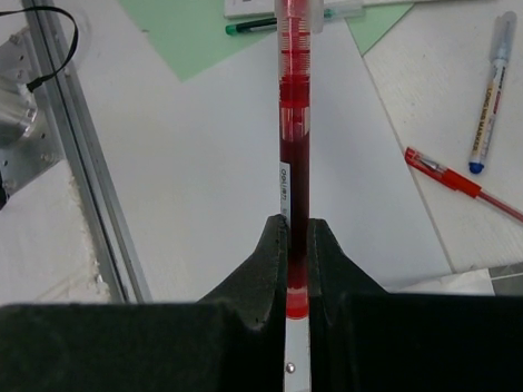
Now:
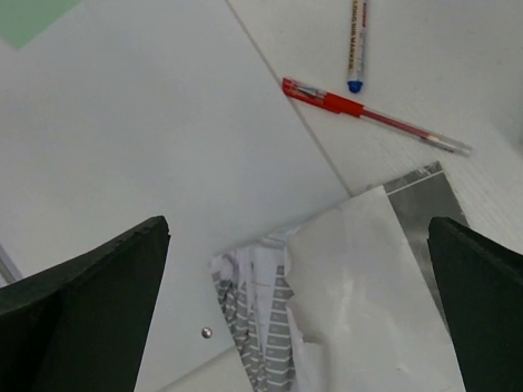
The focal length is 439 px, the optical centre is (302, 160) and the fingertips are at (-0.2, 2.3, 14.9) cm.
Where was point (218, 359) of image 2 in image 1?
out of view
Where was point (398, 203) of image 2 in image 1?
[501, 290]
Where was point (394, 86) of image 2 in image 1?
[515, 175]
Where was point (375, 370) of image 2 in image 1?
out of view
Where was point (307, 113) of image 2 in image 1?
[425, 184]
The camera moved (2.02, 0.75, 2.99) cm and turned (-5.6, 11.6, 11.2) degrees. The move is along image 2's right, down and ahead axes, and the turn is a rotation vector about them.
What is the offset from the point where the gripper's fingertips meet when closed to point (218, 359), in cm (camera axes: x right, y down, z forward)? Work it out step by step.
Same point in image 1: out of view, so can't triangulate
Estimated depth ≈ 32.7 cm
Right of the camera = (x - centre x) * depth / focal length = (218 - 302) * 32.7 / 439 = -6.3 cm
Down from the camera = (y - centre y) * depth / focal length = (359 - 160) * 32.7 / 439 = 14.8 cm
Offset = (right, down, depth) - fingertips = (-6.3, 14.8, 32.7) - (-0.2, 2.3, 14.9) = (-6.1, 12.5, 17.8) cm
Is that point where the fingertips would close? no
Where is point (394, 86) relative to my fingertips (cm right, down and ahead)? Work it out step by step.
Same point in image 1: (515, 175)
Lens distortion: small, but the shift is too small to rely on once the turn is undone
Estimated depth ≈ 32.3 cm
Right of the camera = (x - centre x) * depth / focal length = (394 - 302) * 32.3 / 439 = 6.8 cm
Down from the camera = (y - centre y) * depth / focal length = (86 - 160) * 32.3 / 439 = -5.4 cm
Offset = (right, down, depth) - fingertips = (6.8, -5.4, 32.3) - (-0.2, 2.3, 14.9) = (7.0, -7.7, 17.4) cm
Is that point where the fingertips would close? no
